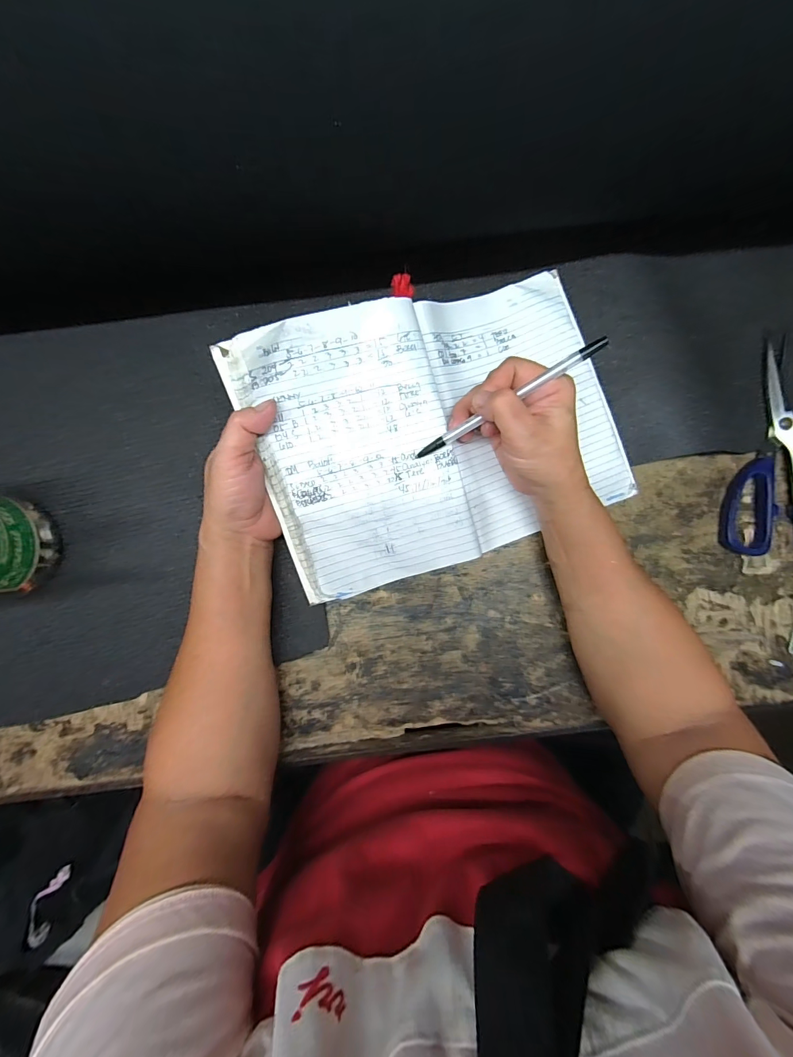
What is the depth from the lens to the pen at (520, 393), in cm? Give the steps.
Opposite edges: (417, 458), (607, 339)
Physical size parallel to the image plane ≈ 15.4 cm
Apparent size = √((607 - 417)² + (458 - 339)²) = 224 px
Focal length ≈ 380 px
Distance = focal length · physical size / apparent size = 380 · 15.4 / 224 = 26.1 cm
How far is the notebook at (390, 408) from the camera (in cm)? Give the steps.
Opposite edges: (268, 492), (595, 370)
Physical size parallel to the image plane ≈ 25.4 cm
Apparent size = √((595 - 268)² + (492 - 370)²) = 349 px
Distance = focal length · physical size / apparent size = 380 · 25.4 / 349 = 27.7 cm
